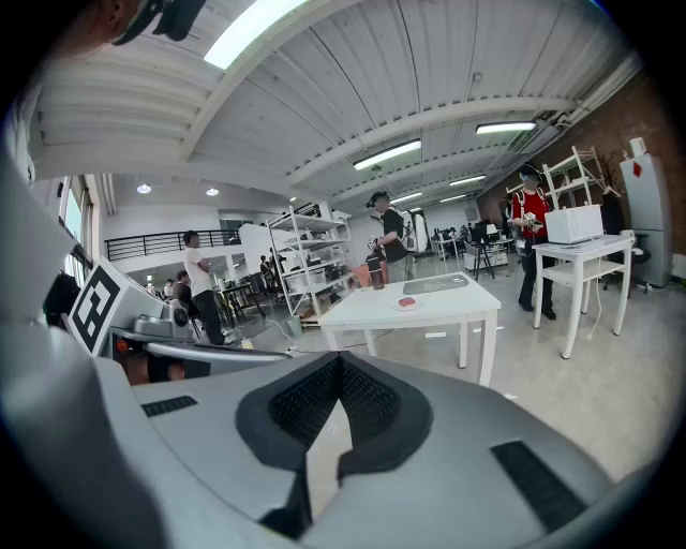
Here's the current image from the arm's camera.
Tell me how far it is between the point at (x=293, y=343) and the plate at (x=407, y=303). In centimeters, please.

198.5 cm

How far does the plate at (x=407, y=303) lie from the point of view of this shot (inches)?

27.2 in

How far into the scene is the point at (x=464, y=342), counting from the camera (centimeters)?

96.7 cm

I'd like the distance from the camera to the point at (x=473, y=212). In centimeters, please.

488.1 cm

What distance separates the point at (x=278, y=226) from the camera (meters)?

2.675 m

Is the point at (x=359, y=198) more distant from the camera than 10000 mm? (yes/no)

no

